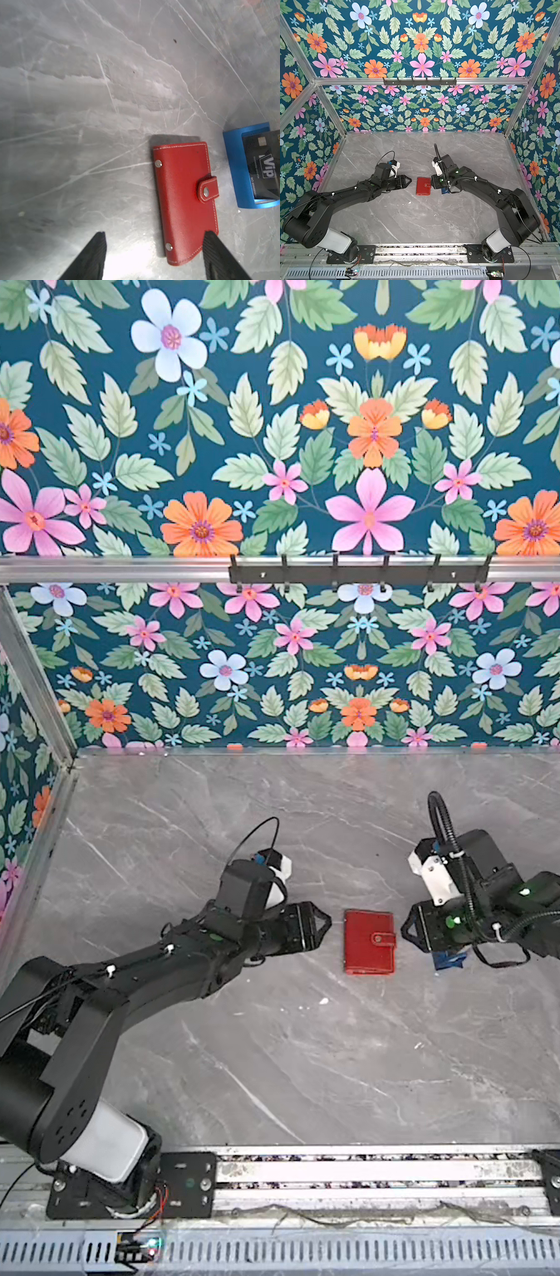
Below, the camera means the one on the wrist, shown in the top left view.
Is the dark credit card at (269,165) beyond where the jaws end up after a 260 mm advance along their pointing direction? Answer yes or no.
No.
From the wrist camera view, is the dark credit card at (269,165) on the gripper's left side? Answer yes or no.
No.
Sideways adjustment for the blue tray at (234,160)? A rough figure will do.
Just about 11 cm to the right.
